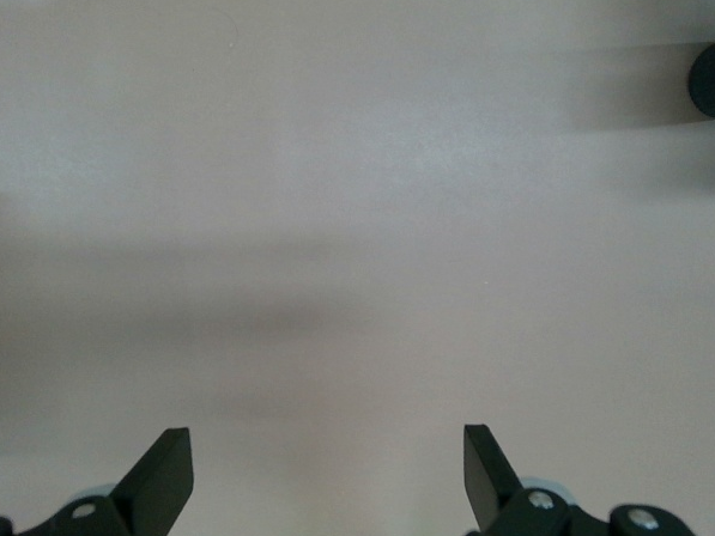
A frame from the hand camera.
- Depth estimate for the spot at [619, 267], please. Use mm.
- Along the camera's viewing axis, the spot at [619, 267] is 624 mm out.
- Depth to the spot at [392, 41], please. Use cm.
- The spot at [392, 41] lies at roughly 57.8 cm from the camera.
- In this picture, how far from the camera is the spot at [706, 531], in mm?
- In camera coordinates, the spot at [706, 531] has a depth of 694 mm.
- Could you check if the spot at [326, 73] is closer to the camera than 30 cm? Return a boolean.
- false
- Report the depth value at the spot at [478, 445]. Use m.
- The depth of the spot at [478, 445] is 0.143 m.
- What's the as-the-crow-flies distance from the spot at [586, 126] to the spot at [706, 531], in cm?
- Measured in 3D, the distance from the spot at [586, 126] to the spot at [706, 531] is 63.3 cm.
